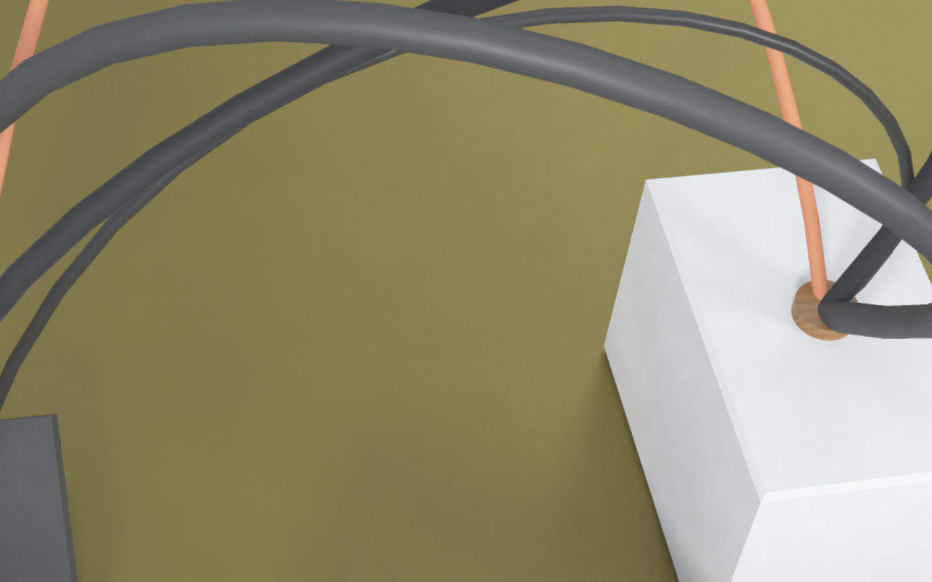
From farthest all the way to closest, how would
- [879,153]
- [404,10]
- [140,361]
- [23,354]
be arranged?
1. [879,153]
2. [140,361]
3. [23,354]
4. [404,10]

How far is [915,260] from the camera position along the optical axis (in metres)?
0.702

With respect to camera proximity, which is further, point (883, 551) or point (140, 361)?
point (140, 361)

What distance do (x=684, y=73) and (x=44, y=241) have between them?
39.7 centimetres

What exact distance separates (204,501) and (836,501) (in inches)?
8.32

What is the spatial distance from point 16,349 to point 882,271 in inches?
10.74

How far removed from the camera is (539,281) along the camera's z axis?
80.1 cm

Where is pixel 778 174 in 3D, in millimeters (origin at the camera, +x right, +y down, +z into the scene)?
(103, -38, 719)

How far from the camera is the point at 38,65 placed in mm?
520

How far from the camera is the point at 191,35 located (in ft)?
1.632

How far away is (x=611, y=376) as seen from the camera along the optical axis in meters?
0.777

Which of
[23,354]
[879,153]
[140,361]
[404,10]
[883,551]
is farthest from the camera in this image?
[879,153]

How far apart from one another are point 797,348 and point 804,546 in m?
0.061

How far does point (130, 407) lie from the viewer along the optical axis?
74.6 centimetres

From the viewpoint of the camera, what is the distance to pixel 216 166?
0.820m

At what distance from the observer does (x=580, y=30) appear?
0.888 metres

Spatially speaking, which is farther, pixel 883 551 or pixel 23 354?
pixel 883 551

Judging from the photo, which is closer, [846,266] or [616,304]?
[846,266]

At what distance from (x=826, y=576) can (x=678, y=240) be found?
115 mm

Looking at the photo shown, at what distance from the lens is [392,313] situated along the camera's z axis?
784 mm

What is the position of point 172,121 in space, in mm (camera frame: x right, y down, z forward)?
(-112, -64, 832)

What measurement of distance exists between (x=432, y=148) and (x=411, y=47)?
353mm

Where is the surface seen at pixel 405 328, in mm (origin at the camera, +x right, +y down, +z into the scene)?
(-22, 13, 780)
